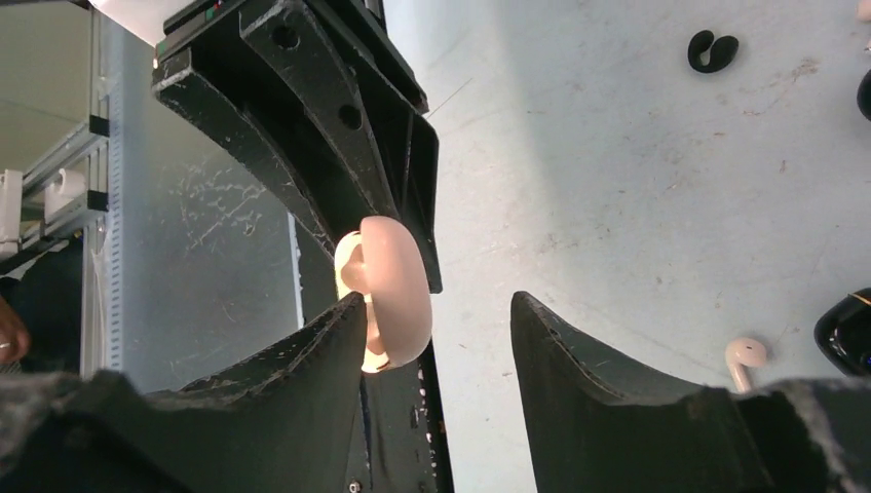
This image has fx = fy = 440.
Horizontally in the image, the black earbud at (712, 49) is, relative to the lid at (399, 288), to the right.
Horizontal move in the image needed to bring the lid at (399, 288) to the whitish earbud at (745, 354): right.
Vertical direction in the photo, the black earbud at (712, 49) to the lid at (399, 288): down.
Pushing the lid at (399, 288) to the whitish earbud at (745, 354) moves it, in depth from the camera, farther
